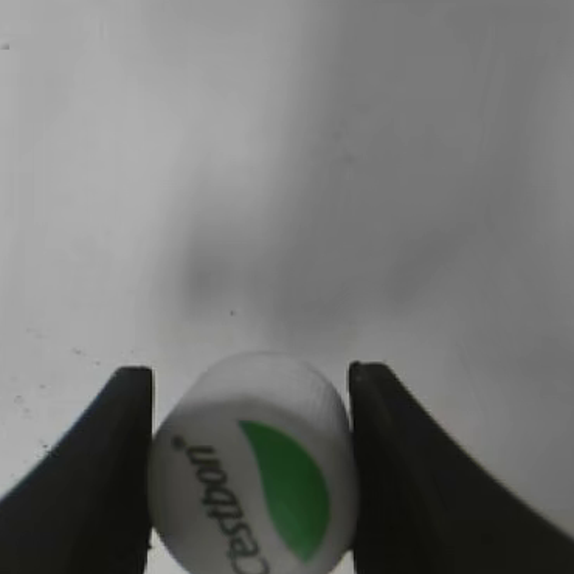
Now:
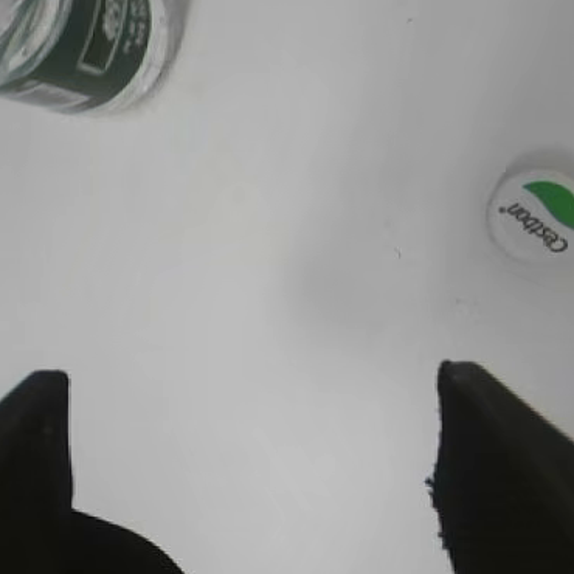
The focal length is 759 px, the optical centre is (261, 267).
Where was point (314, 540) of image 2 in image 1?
out of view
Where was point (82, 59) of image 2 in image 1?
out of view
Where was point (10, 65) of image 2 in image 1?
out of view
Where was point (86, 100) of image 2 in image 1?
out of view
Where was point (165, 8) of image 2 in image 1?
out of view
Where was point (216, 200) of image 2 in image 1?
out of view
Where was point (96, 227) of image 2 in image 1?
out of view
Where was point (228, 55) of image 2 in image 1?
out of view
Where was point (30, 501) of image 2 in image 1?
on the gripper
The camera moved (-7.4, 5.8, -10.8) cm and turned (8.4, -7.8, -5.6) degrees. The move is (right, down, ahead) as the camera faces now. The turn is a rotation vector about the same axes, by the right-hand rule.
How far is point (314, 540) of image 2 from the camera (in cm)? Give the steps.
Same point in image 1: out of view, so can't triangulate
Depth by eye ≈ 27.4 cm
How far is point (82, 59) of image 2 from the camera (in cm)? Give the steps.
Same point in image 1: out of view, so can't triangulate
Depth by eye ≈ 21.1 cm
